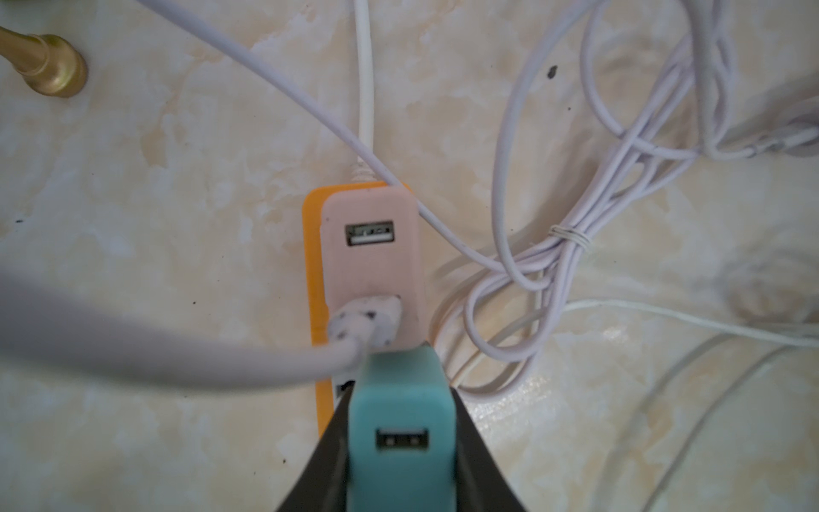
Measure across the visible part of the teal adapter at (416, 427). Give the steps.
True size ≈ 2.4 cm
Edge pixels: (348, 427), (456, 427)
Apparent size = 456 − 348 = 108 px
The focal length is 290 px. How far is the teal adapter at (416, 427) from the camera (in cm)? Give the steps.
Depth = focal length × true size ÷ apparent size = 290 × 2.4 ÷ 108 = 6.4 cm
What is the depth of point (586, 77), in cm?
13.4
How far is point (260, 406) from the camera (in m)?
0.149
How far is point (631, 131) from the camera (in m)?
0.122
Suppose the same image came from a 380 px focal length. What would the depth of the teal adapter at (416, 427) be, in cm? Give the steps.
Depth = focal length × true size ÷ apparent size = 380 × 2.4 ÷ 108 = 8.4 cm
